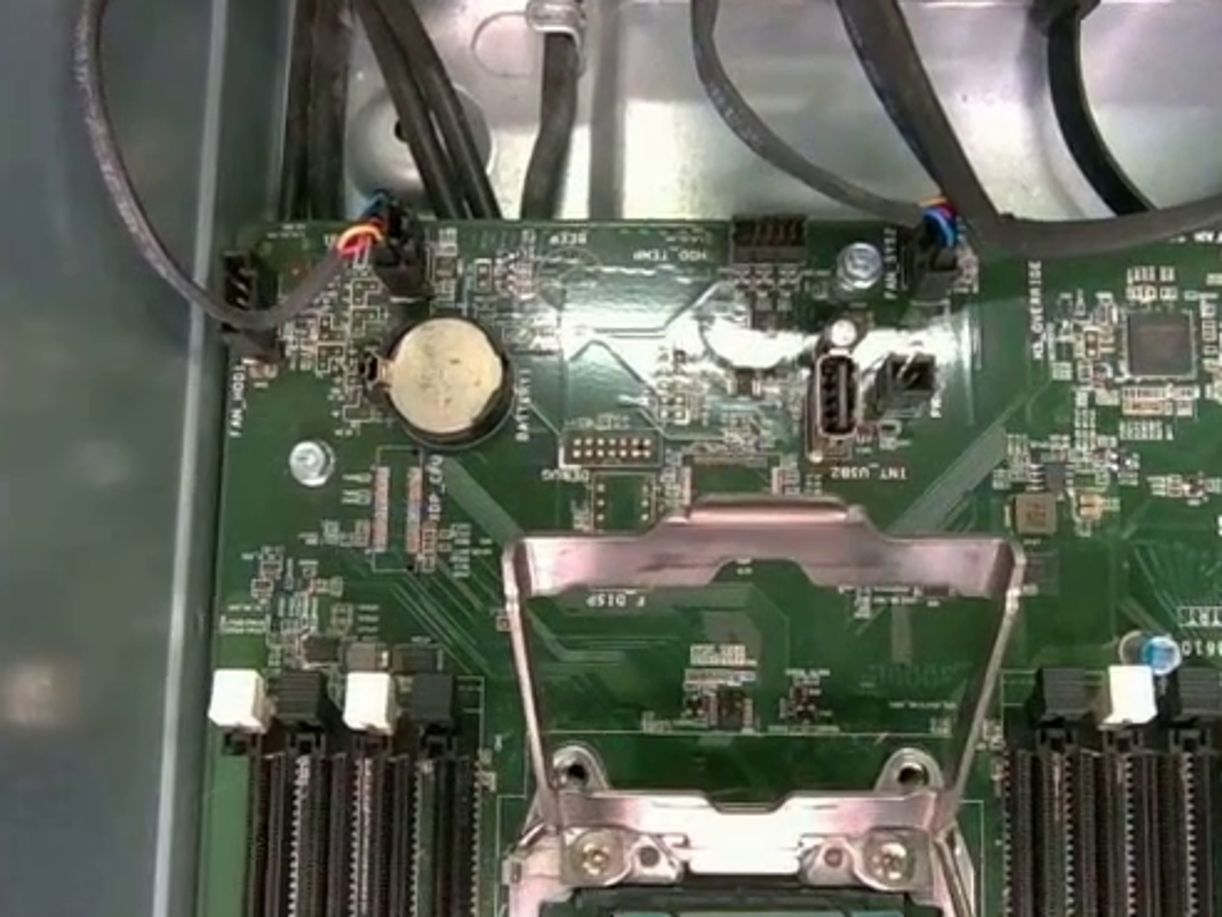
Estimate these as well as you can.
Operator: How wide does the chip at column 1158, row 334 measure?
Robot: roughly 12 mm
Operator: Can you tell how far the chip at column 1158, row 334 is from the camera?
Robot: roughly 169 mm
